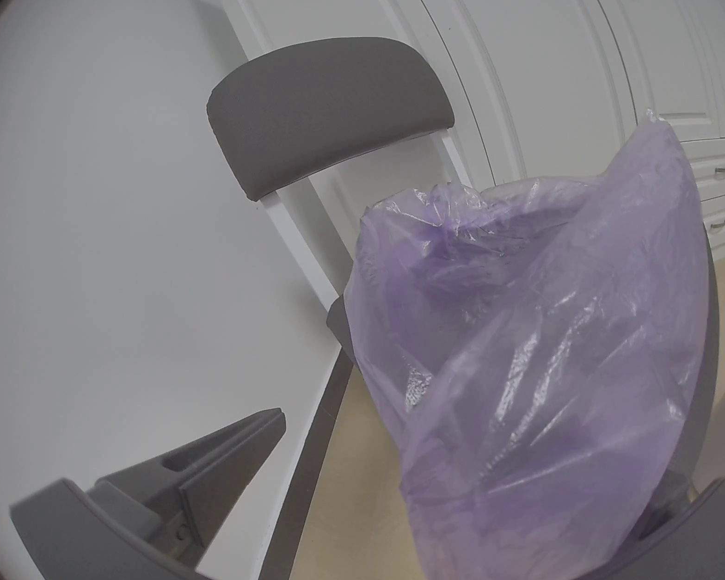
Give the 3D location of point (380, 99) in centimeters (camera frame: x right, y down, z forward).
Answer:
(2.0, -28.9, 30.7)

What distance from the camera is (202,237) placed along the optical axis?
502mm

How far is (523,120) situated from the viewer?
0.360m

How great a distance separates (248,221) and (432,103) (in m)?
0.546

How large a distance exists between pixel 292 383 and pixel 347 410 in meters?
0.214

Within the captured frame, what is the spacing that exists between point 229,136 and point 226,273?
362 mm

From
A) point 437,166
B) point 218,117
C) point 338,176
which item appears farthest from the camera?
point 338,176

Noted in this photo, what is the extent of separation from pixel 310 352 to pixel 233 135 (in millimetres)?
598

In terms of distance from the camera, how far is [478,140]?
16.26 inches

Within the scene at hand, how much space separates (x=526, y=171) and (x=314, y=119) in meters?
0.441

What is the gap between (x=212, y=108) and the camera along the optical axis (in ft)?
0.790

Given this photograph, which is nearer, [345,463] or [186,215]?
[186,215]

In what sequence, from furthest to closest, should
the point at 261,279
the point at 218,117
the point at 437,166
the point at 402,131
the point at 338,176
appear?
1. the point at 261,279
2. the point at 338,176
3. the point at 437,166
4. the point at 402,131
5. the point at 218,117

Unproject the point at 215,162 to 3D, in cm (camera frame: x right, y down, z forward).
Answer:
(-41.0, -34.7, 56.8)

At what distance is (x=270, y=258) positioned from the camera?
68.4cm

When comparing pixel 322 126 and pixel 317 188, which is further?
pixel 317 188

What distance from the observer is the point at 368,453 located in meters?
0.549

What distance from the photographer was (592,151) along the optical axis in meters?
0.336

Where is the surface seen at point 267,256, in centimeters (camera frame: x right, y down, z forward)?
(-27.5, -9.8, 67.5)

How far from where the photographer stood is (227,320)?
510 mm

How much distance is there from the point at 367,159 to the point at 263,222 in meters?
0.370

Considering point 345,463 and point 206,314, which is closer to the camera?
point 206,314

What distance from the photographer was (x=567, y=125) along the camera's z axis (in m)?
0.330
